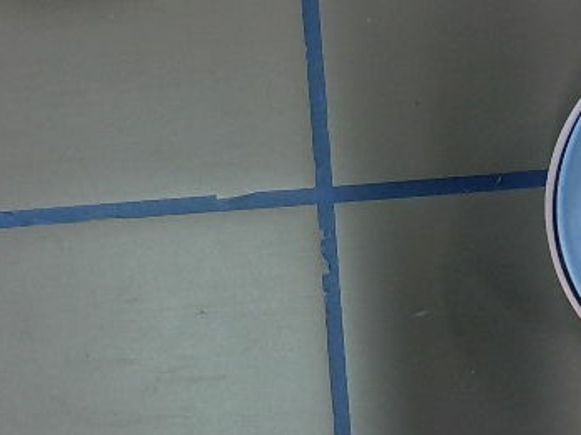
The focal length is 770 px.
Input: Tell me the distance from the viewpoint to the surface at [231, 217]. Give it in mm. No need to be exact.
Output: The surface at [231, 217] sits about 459 mm away.
Input: What's the as-the-crow-flies distance from the surface at [231, 217] to the surface at [404, 154], in mm? No need to be exact.
Output: Approximately 108 mm.
Input: From the viewpoint of this shot, is the surface at [483, 314] under 220 mm away? Yes or no?
Output: no
Input: Depth of the surface at [306, 369] from the viewer, in mm? No need to be exact.
Output: Maybe 465 mm.
Input: Give me the range from the camera to the surface at [251, 0]. Give it in mm. No need to be exact.
Output: 443 mm or so.
Input: Please tell me the depth of the surface at [214, 140] as seen from the camera. Give it in mm. No need to be exact.
Output: 454 mm from the camera.
Input: If I'm looking through this camera, how far away is the surface at [404, 154], in mm? No need to be exact.
Output: 446 mm from the camera.
